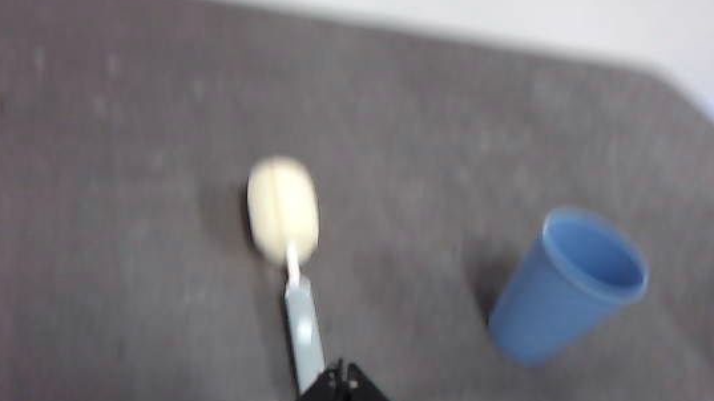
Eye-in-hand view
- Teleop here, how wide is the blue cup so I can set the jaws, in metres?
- 0.07 meters
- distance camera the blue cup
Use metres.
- 0.40 meters
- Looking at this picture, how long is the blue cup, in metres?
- 0.12 meters
